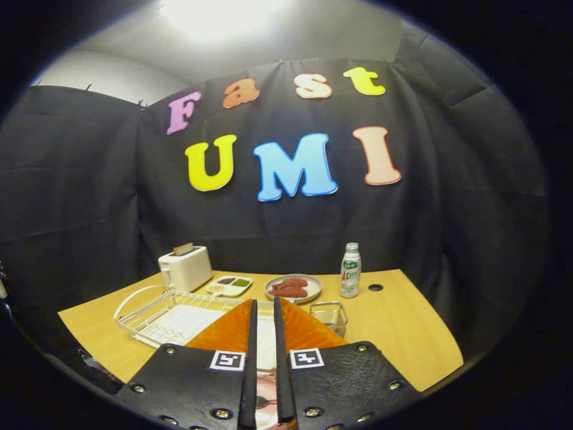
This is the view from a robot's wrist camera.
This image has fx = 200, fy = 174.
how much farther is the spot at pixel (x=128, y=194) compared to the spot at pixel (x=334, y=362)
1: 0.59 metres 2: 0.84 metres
2
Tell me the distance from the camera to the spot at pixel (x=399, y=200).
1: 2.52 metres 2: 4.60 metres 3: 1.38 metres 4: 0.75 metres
4
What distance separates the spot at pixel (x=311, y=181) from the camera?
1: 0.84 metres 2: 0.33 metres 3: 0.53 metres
1
